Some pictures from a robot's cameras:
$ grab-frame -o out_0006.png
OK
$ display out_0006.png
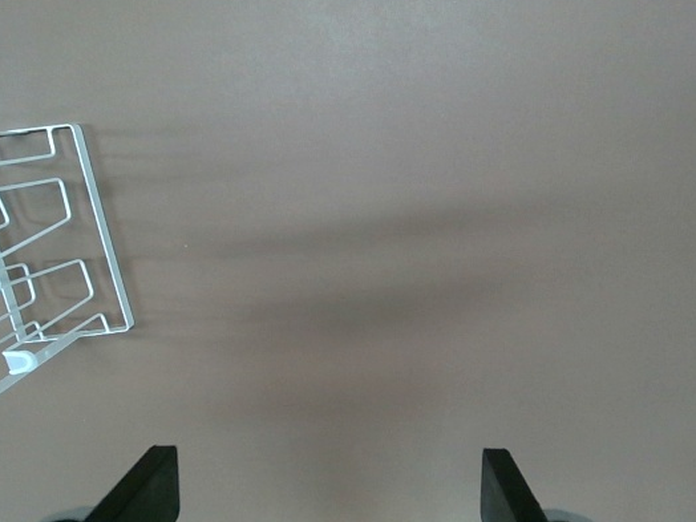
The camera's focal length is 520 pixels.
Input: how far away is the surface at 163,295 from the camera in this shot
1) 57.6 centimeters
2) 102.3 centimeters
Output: 1
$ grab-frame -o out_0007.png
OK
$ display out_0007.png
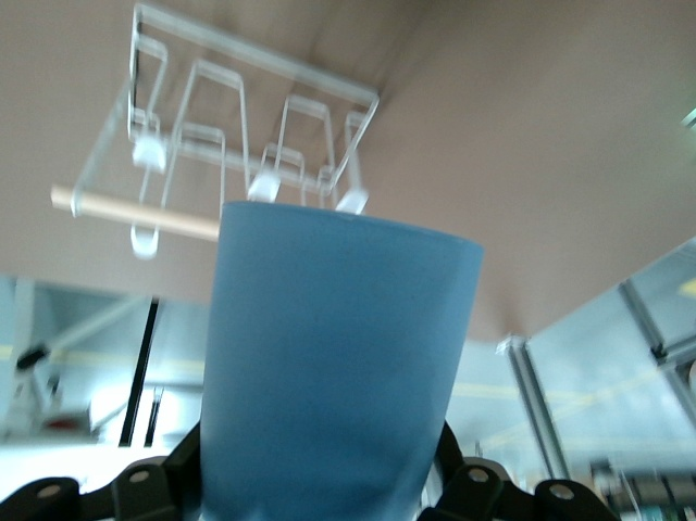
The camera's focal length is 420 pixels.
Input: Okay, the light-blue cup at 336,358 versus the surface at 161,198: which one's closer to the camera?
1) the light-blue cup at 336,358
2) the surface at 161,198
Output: 1
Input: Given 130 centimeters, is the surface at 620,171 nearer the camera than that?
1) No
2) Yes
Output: 2
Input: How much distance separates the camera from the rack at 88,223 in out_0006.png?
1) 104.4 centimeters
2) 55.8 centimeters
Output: 2
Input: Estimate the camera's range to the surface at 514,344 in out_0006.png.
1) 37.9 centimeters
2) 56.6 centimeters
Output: 2
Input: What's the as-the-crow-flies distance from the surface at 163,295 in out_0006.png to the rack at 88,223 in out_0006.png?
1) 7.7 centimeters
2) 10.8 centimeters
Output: 2
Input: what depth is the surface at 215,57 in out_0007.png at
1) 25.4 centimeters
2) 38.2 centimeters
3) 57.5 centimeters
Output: 2
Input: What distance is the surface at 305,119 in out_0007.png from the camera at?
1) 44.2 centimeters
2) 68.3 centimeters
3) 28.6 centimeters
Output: 1
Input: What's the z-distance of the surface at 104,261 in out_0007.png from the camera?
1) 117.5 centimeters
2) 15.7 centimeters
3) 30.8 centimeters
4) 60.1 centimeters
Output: 4
